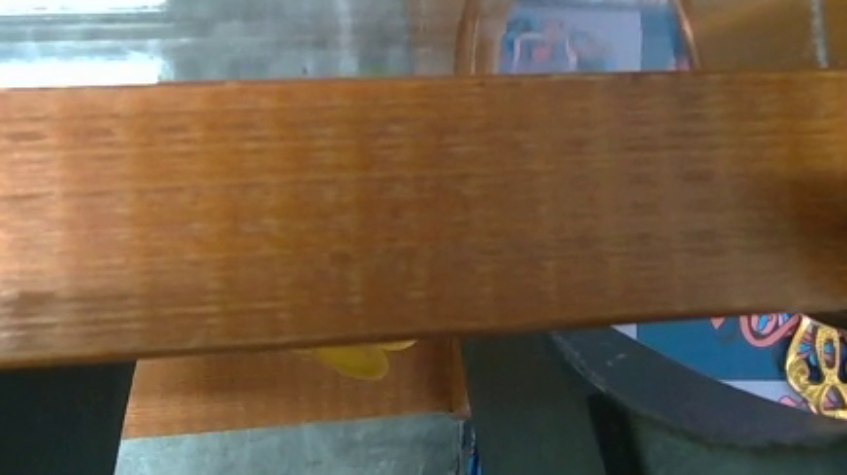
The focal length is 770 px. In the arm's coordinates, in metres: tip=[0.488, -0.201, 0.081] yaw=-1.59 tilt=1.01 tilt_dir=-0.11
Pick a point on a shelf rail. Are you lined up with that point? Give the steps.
Shelf rail: at (294, 197)
Where the gripper would land, going straight down: (302, 253)
Error right in the picture ≈ -0.011 m
Error up in the picture ≈ 0.004 m
Picture right, in the arm's axes = (cos(yaw), sin(yaw)) = (cos(-1.59), sin(-1.59)) = (-0.019, -1.000)
Picture up, in the arm's axes = (-sin(yaw), cos(yaw)) = (1.000, -0.019)
Move = error right × picture right + error up × picture up = -0.011 × (-0.019, -1.000) + 0.004 × (1.000, -0.019) = (0.004, 0.011) m
Target = tip + move = (0.488, -0.201) + (0.004, 0.011) = (0.492, -0.190) m
Distance to move = √(0.004² + 0.011²) = 0.012 m
Lined up (within 0.02 m)? 0.012 < 0.02, so yes
